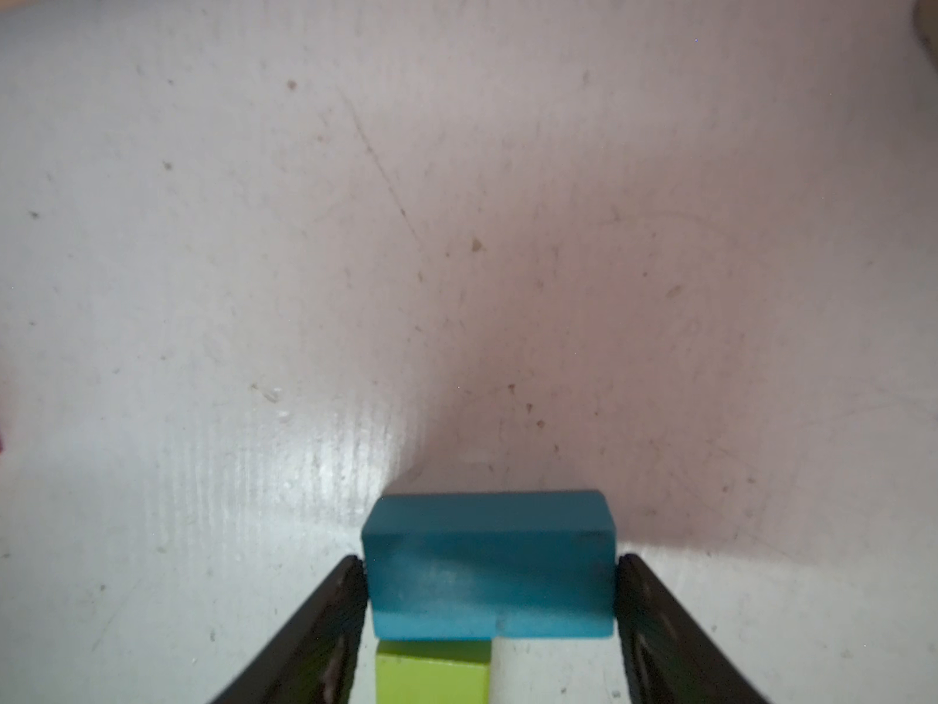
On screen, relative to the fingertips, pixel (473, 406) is higher.
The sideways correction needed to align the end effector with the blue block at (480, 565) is 0.2 inches left.
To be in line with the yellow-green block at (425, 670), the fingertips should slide 0.7 inches left.
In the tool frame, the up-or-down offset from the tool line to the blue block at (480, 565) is 0.2 inches up.
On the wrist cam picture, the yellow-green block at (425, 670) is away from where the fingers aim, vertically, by 1.0 inches down.
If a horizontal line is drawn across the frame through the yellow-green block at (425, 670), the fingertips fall above it.
